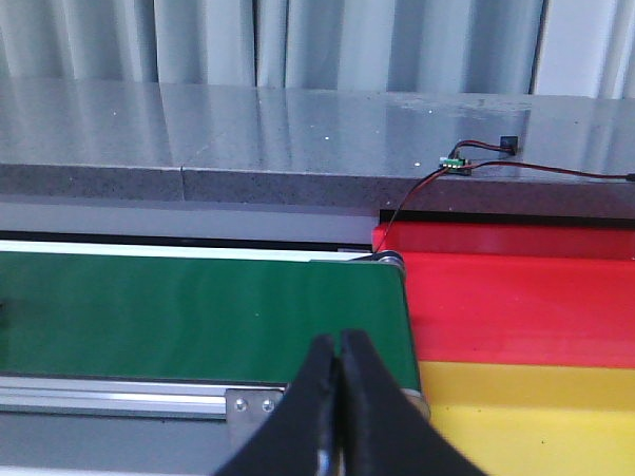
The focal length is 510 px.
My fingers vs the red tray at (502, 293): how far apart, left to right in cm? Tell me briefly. Around 16.4 cm to the right.
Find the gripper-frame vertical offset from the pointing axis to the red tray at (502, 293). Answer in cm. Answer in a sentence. It's 16.5 cm down in the gripper's frame.
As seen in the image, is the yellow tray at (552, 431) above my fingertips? No.
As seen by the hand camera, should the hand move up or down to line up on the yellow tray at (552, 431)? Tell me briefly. Down, in the camera frame.
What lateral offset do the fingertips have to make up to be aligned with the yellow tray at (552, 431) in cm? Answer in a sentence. It comes to 14.3 cm to the right.
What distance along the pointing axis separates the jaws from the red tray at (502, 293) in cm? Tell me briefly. 35.6 cm along the approach axis.
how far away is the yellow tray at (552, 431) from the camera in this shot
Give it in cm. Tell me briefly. Around 34.9 cm.
